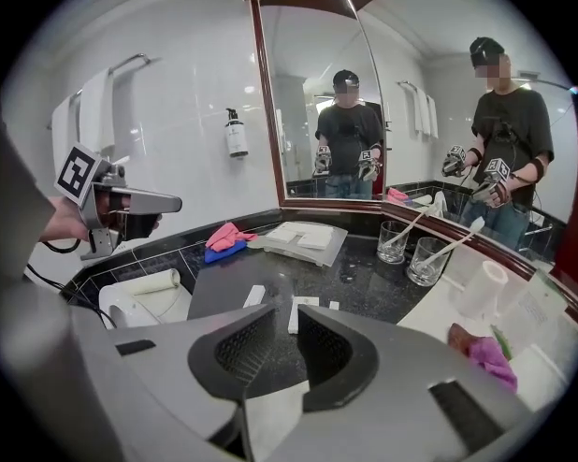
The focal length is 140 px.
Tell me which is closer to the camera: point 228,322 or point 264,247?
point 228,322

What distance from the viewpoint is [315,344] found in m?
0.08

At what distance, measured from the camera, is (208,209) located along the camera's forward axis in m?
0.50

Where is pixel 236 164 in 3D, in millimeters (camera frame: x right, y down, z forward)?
(-195, -247, 475)

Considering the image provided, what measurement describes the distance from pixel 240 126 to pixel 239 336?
0.52m

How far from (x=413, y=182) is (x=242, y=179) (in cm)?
129.7

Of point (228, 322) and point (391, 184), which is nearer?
point (228, 322)

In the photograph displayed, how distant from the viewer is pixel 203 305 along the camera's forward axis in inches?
11.27

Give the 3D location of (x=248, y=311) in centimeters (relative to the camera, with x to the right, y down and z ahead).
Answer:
(-3.0, 6.0, 9.3)

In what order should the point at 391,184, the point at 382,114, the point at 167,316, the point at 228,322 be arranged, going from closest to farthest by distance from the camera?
the point at 228,322
the point at 382,114
the point at 167,316
the point at 391,184

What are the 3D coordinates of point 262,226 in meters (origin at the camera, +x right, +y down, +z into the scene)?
(-0.115, -0.018, 0.602)

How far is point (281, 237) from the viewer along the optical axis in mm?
450

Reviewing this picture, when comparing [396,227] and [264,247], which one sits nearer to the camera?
[396,227]

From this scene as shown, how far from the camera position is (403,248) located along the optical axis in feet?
1.03

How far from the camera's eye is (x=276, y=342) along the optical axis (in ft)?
0.67

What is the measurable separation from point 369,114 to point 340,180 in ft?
0.72

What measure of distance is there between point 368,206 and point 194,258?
71.8 cm

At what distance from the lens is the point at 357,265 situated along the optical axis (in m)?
0.35

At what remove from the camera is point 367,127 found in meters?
0.33

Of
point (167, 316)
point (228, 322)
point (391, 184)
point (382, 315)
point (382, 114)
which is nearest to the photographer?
point (228, 322)

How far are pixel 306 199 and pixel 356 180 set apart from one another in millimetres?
193

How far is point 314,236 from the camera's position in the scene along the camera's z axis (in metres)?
0.42
